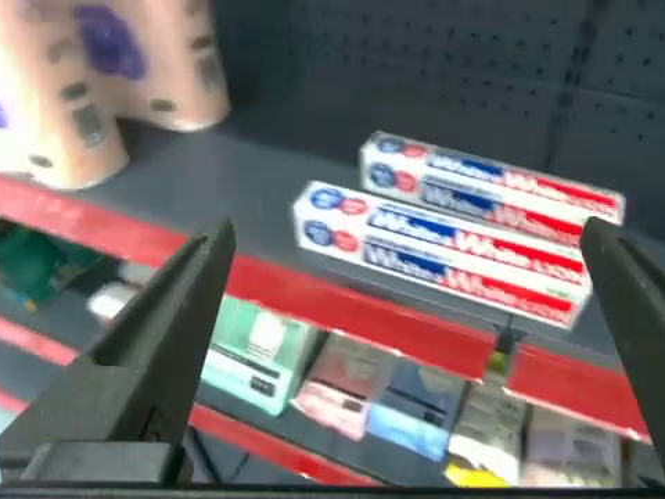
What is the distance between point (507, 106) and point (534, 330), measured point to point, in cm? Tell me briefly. Somewhere around 29 cm.
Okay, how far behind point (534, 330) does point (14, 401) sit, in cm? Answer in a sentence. My estimate is 81 cm.
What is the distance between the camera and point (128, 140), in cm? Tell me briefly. About 51 cm.
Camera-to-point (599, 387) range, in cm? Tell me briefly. Somewhere near 28 cm.
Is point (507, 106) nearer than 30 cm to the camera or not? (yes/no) No.
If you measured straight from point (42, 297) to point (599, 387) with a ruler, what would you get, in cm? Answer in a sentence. That's roughly 91 cm.
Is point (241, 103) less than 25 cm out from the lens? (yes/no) No.
